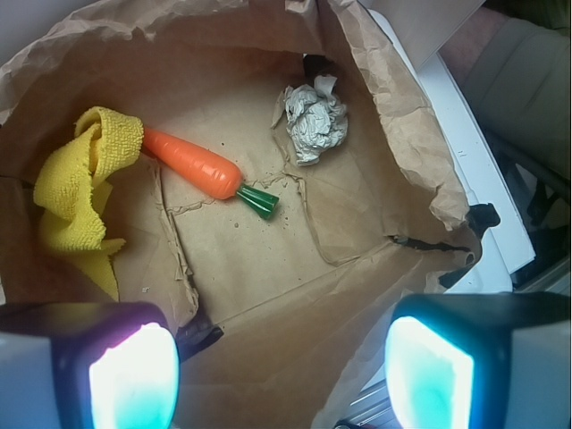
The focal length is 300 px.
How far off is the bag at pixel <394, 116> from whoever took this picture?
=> about 13.2 cm
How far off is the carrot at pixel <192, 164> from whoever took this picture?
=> about 22.1 cm
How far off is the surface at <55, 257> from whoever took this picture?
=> about 21.7 cm
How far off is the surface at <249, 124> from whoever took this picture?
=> about 24.4 cm
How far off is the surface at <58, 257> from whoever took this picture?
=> about 21.9 cm
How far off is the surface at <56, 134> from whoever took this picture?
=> about 19.9 cm
